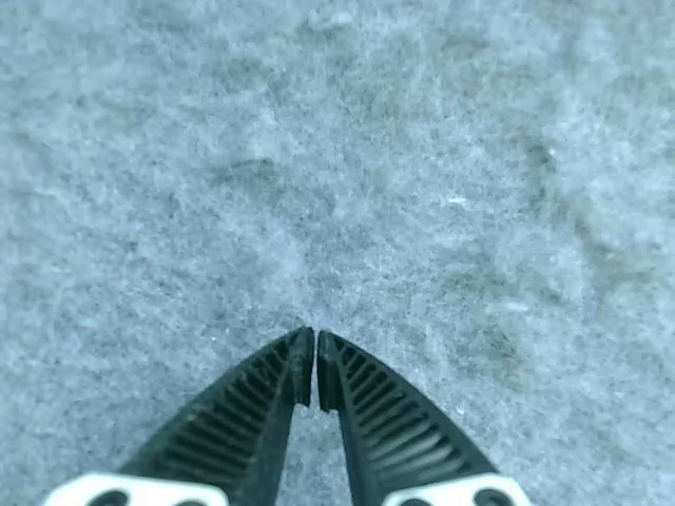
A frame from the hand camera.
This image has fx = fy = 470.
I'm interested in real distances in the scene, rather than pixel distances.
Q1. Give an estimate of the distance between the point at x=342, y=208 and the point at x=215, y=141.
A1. My estimate is 43 mm.

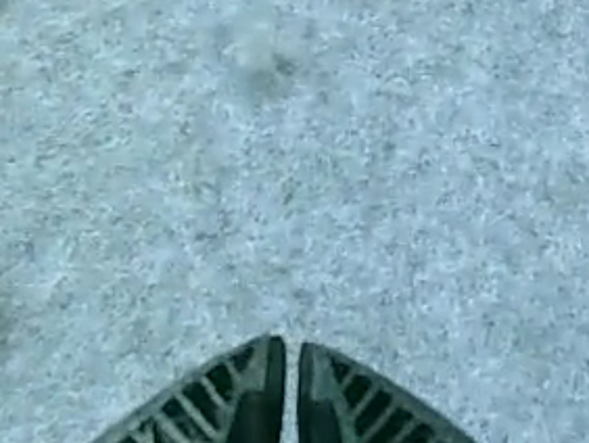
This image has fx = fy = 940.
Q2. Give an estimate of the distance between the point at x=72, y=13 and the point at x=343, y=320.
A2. My estimate is 130 mm.

